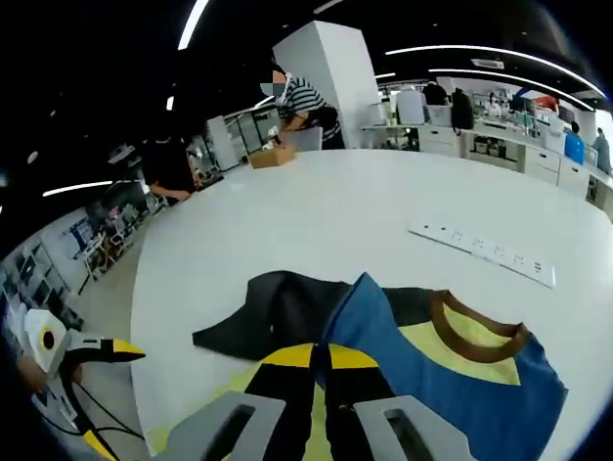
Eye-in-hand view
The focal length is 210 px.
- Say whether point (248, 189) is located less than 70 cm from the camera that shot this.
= no
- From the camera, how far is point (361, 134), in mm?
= 2531
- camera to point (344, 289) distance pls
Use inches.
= 11
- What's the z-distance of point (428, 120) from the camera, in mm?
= 1724
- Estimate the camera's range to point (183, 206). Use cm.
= 117
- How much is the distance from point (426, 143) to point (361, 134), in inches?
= 38
